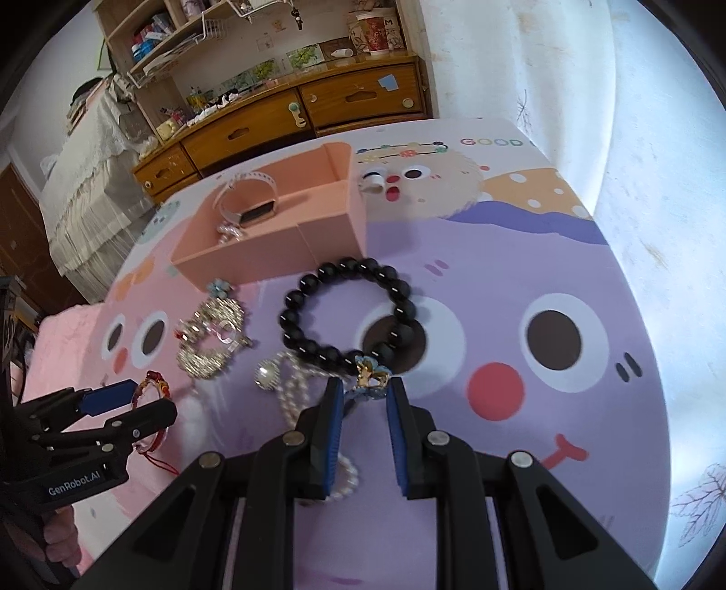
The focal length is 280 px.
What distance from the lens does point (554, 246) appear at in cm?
17.6

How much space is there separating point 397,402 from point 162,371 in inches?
9.01

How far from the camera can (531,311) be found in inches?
6.12

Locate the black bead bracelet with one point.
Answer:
[347,313]

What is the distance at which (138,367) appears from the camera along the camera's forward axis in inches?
8.48

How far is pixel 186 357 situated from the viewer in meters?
0.195

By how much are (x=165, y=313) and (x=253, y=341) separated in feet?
0.465

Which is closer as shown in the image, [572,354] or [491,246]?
[572,354]

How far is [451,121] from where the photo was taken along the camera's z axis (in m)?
0.326

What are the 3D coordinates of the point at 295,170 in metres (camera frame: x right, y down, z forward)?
(-0.074, -0.152, 0.265)

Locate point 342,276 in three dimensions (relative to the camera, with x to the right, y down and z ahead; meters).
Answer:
(-0.016, -0.026, 0.201)

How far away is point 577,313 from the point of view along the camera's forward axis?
145 mm

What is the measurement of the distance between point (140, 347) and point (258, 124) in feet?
2.609

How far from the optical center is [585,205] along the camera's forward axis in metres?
0.192

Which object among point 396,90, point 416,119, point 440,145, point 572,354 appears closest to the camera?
point 572,354

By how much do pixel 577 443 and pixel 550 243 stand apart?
0.486 ft

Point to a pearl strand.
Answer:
[291,386]

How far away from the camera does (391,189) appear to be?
0.830 ft

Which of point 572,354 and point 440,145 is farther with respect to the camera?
point 440,145
